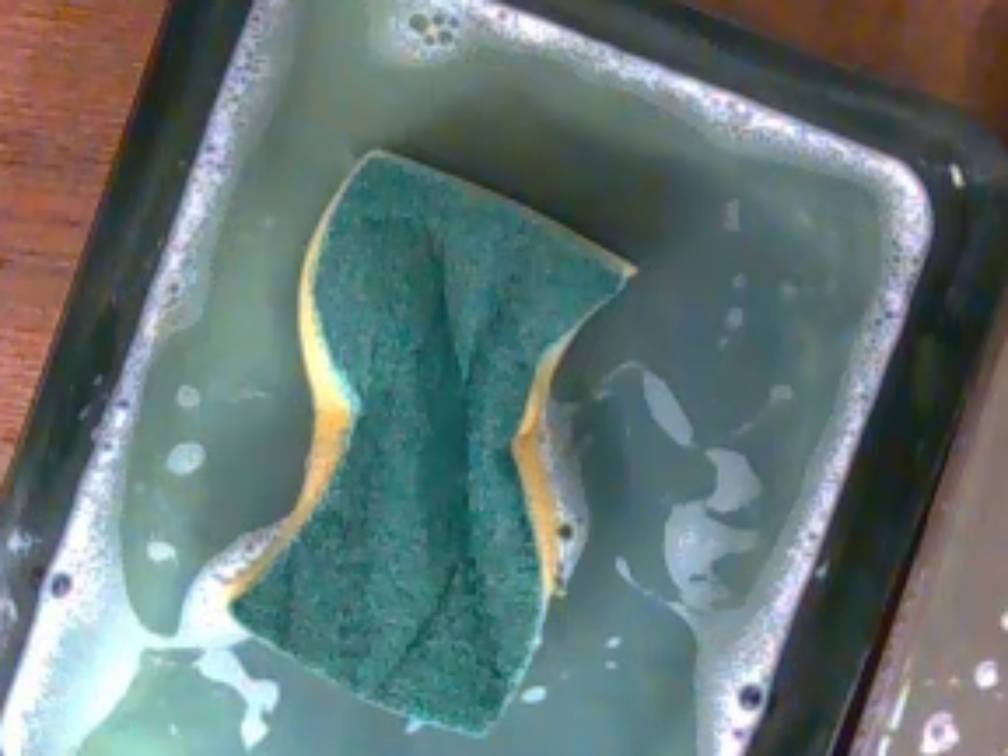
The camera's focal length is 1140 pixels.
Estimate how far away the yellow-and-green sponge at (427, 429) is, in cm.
25.1
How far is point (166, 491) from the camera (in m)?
0.270
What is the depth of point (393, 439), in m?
0.248
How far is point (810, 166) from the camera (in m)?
0.276
